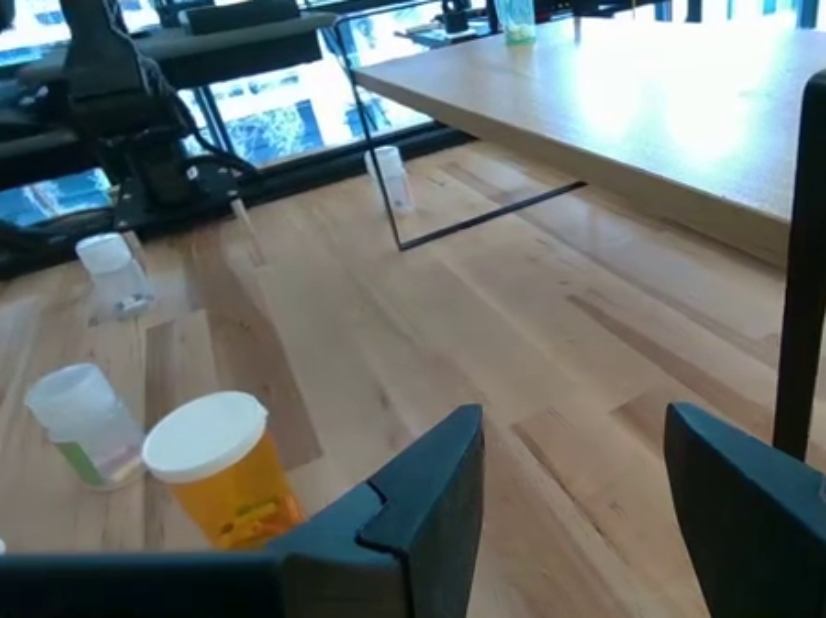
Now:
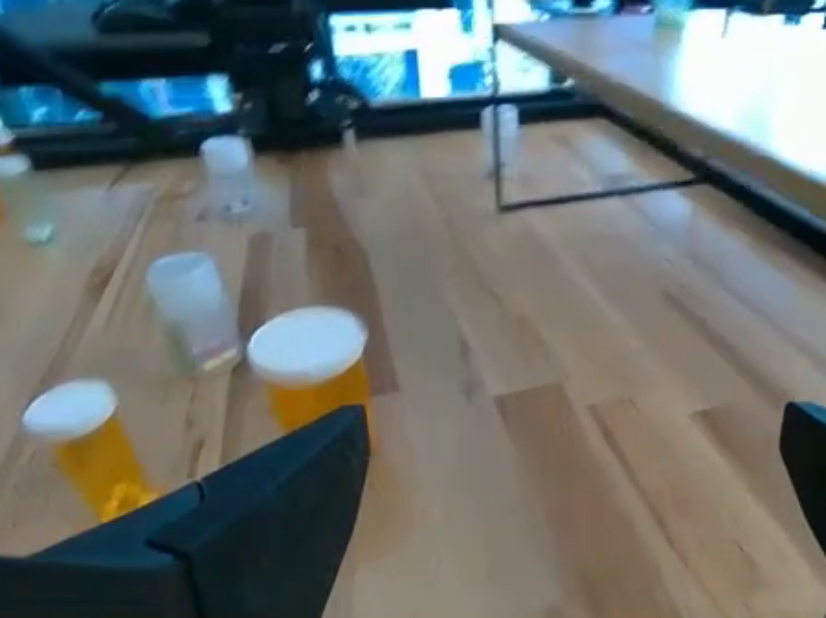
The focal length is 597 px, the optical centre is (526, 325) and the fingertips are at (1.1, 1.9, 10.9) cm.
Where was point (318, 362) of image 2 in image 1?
[219, 451]
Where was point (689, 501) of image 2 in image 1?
[622, 498]
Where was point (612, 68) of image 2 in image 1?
[463, 96]
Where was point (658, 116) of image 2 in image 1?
[509, 135]
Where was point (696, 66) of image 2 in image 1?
[552, 78]
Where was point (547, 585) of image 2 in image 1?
[495, 616]
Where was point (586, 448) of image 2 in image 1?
[515, 469]
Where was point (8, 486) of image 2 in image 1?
out of view
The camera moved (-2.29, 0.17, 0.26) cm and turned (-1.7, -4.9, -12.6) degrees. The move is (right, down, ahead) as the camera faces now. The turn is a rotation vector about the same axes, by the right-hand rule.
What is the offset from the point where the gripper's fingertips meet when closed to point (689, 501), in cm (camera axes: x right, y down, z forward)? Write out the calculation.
In image 1: (622, 498)
Lens distortion: small
Corrected for the turn = (622, 498) rotated by (1.7, 4.9, 12.6) degrees = (635, 504)
Shift in x = 635 - 689 = -54 px
Pixels from centre = 635 - 526 = 109 px
Depth = (focal length × move right - pixels from centre × move ahead) / shift = (597 × (-2.29) - 109 × 0.26) / (-54) = (-1367.13 - 28.34) / (-54) = -1395.47 / (-54) = 25.8 cm
Right of the camera = (x - centre x) × depth / focal length = (689 - 526) × 25.8 / 597 = 7.0 cm
Down from the camera = (y - centre y) × depth / focal length = (501 - 325) × 25.8 / 597 = 7.6 cm
From the fingertips = (right, down, depth) - fingertips = (7.0, 7.6, 25.8) - (1.1, 1.9, 10.9) = (5.9, 5.7, 14.9) cm
Between the fingers? no
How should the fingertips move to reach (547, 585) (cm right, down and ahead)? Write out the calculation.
In image 1: (495, 616)
Lens distortion: small
Corrected for the turn = (495, 616) rotated by (1.7, 4.9, 12.6) degrees = (486, 585)
Shift in x = 486 - 547 = -61 px
Pixels from centre = 486 - 526 = -40 px
Depth = (focal length × move right - pixels from centre × move ahead) / shift = (597 × (-2.29) - (-40) × 0.26) / (-61) = (-1367.13 - (-10.4)) / (-61) = -1356.73 / (-61) = 22.2 cm
Right of the camera = (x - centre x) × depth / focal length = (547 - 526) × 22.2 / 597 = 0.8 cm
Down from the camera = (y - centre y) × depth / focal length = (585 - 325) × 22.2 / 597 = 9.7 cm
From the fingertips = (right, down, depth) - fingertips = (0.8, 9.7, 22.2) - (1.1, 1.9, 10.9) = (-0.3, 7.8, 11.3) cm
Between the fingers? no
